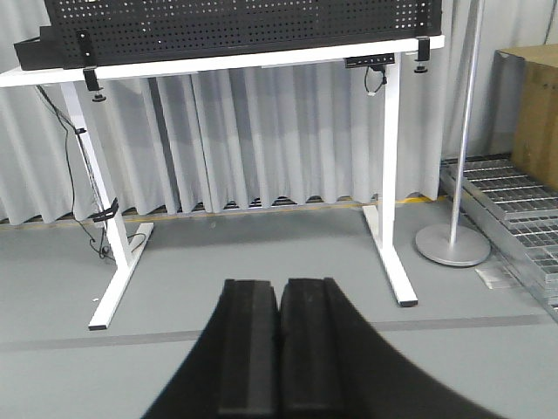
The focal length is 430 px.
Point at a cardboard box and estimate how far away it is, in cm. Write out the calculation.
Location: (535, 140)
Endpoints: (529, 47), (529, 173)
Size in the image = 173 − 47 = 126 px
True size ≈ 54.6 cm
Distance from the camera = focal length × true size ÷ size in the image = 430 × 54.6 ÷ 126 = 186.3 cm
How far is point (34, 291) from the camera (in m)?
1.696
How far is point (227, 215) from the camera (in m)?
2.120
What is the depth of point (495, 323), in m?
1.371
